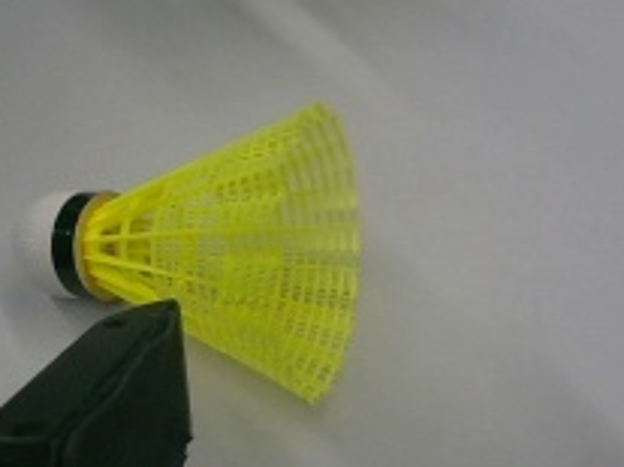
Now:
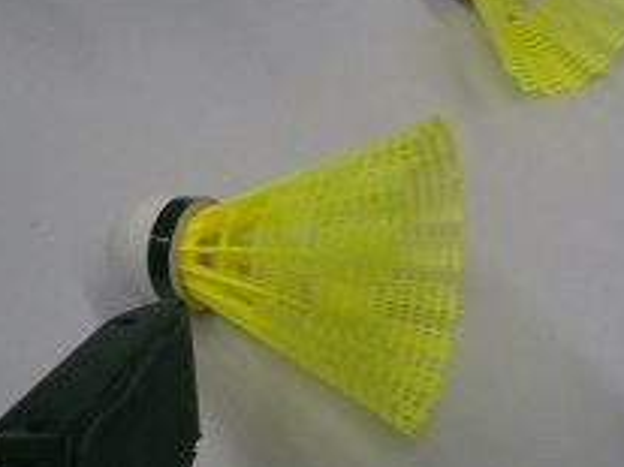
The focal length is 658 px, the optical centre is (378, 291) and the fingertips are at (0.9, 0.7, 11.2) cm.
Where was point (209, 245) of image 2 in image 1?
[112, 234]
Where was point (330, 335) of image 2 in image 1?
[235, 316]
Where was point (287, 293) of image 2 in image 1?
[191, 278]
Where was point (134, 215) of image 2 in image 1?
[36, 210]
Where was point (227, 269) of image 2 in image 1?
[131, 257]
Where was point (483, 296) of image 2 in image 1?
[382, 275]
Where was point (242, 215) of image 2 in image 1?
[142, 205]
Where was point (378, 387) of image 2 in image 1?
[282, 362]
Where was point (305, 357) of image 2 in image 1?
[212, 336]
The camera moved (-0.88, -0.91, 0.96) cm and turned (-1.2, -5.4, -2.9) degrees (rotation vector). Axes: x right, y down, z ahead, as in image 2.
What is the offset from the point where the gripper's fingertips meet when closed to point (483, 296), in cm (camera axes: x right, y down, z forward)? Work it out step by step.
Match in image 1: (382, 275)
Lens distortion: small
With the camera's turn undone = (382, 275) rotated by (1.2, 5.4, 2.9) degrees = (445, 263)
Parallax in x = 445 − 483 = -38 px
Pixels from centre = 445 − 378 = 67 px
Depth = (focal length × move right − pixels from centre × move ahead) / parallax = (658 × (-0.88) − 67 × 0.96) / (-38) = (-579.04 − 64.32) / (-38) = -643.36 / (-38) = 16.9 cm
Right of the camera = (x − centre x) × depth / focal length = (483 − 378) × 16.9 / 658 = 2.7 cm
Down from the camera = (y − centre y) × depth / focal length = (296 − 291) × 16.9 / 658 = 0.1 cm
From the fingertips = (right, down, depth) − fingertips = (2.7, 0.1, 16.9) − (0.9, 0.7, 11.2) = (1.8, -0.6, 5.7) cm
Is that point where the fingertips would close? no
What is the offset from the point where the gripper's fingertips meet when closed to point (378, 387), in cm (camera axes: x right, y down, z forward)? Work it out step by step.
Match in image 1: (282, 362)
Lens distortion: small
With the camera's turn undone = (282, 362) rotated by (1.2, 5.4, 2.9) degrees = (342, 344)
Parallax in y = 344 − 387 = -43 px
Pixels from centre = 344 − 291 = 53 px
Depth = (focal length × move down − pixels from centre × move ahead) / parallax = (658 × (-0.91) − 53 × 0.96) / (-43) = (-598.78 − 50.88) / (-43) = -649.66 / (-43) = 15.1 cm
Right of the camera = (x − centre x) × depth / focal length = (378 − 378) × 15.1 / 658 = 0.0 cm
Down from the camera = (y − centre y) × depth / focal length = (387 − 291) × 15.1 / 658 = 2.2 cm
From the fingertips = (right, down, depth) − fingertips = (0.0, 2.2, 15.1) − (0.9, 0.7, 11.2) = (-0.9, 1.5, 3.9) cm
Is that point where the fingertips would close? no
